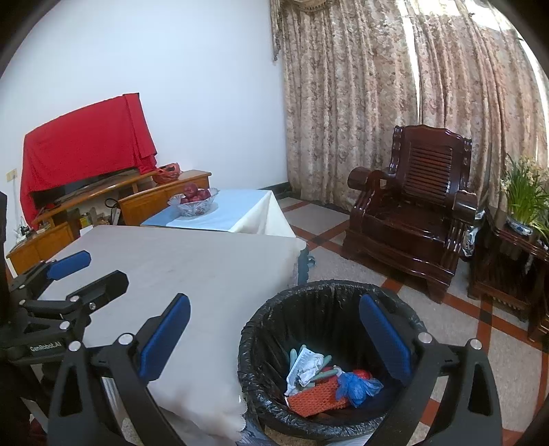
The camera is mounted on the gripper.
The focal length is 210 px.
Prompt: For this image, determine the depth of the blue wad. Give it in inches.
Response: Approximately 13.4 inches

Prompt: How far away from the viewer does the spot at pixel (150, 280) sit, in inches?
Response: Approximately 20.8 inches

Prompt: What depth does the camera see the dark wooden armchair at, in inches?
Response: Approximately 54.6 inches

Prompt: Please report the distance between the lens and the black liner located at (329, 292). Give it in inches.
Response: Approximately 17.2 inches

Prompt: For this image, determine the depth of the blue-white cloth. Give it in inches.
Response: Approximately 39.0 inches

